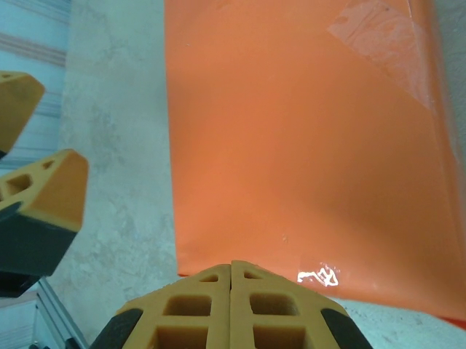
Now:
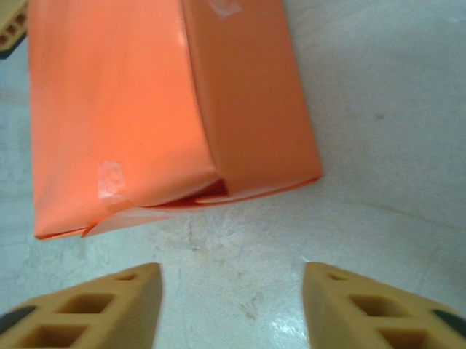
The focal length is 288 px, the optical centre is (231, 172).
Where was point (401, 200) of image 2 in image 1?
out of view
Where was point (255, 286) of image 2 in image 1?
out of view
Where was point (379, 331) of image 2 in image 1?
on the gripper
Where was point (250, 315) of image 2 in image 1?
out of view
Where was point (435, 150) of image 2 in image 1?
out of view
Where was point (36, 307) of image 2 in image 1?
on the gripper
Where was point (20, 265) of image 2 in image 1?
[86, 253]
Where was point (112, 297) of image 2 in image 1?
on the gripper
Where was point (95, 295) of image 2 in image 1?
on the gripper
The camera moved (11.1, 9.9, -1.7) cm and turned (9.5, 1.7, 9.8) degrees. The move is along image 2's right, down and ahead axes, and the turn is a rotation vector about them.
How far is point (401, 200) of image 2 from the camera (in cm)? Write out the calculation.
Same point in image 1: out of view, so can't triangulate
Depth ≈ 10.5 cm
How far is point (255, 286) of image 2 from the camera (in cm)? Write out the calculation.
Same point in image 1: out of view, so can't triangulate
Depth ≈ 14.7 cm
